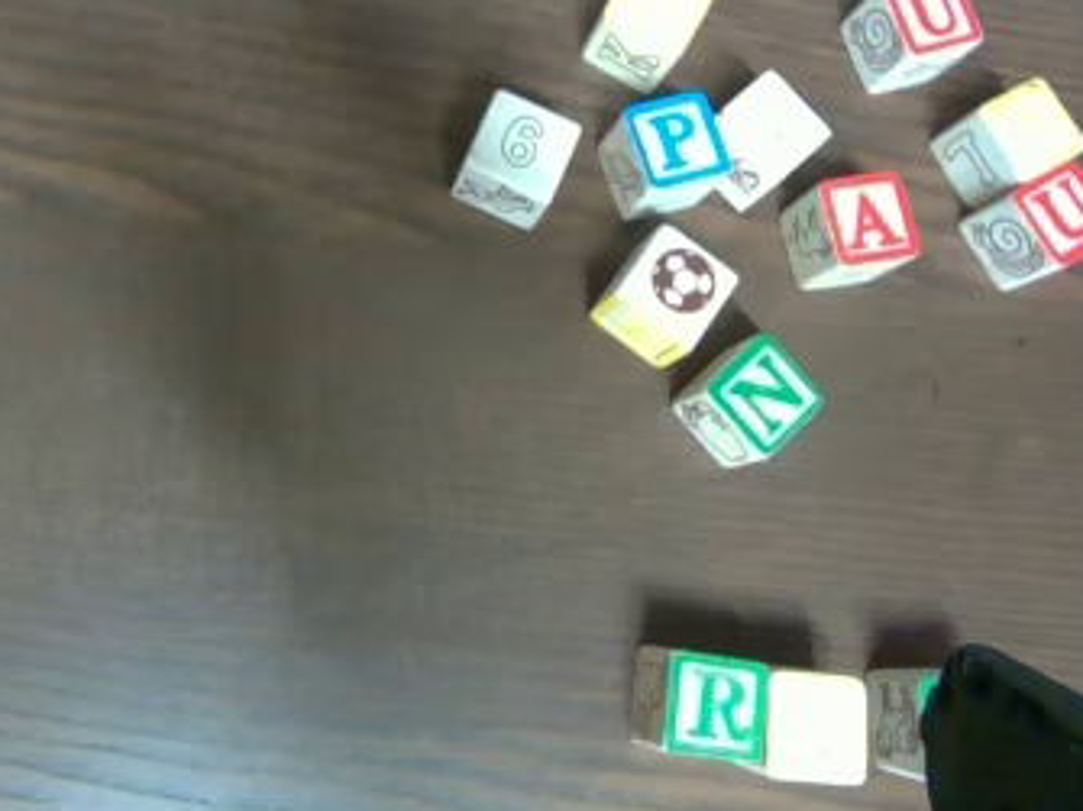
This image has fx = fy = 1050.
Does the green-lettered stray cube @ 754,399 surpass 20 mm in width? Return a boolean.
True
